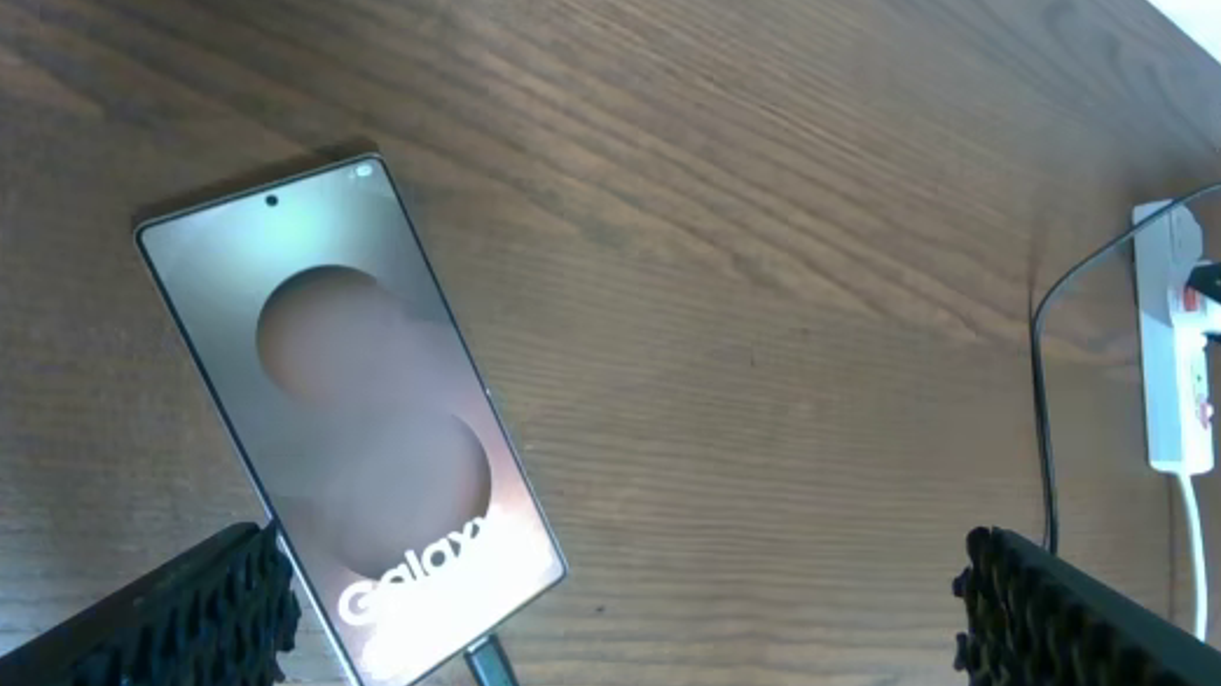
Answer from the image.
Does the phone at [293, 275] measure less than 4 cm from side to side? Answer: no
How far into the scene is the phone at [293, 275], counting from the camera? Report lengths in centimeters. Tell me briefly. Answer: Depth: 23.6 cm.
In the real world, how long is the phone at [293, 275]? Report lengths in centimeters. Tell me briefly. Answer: Best guess, 16.0 cm.
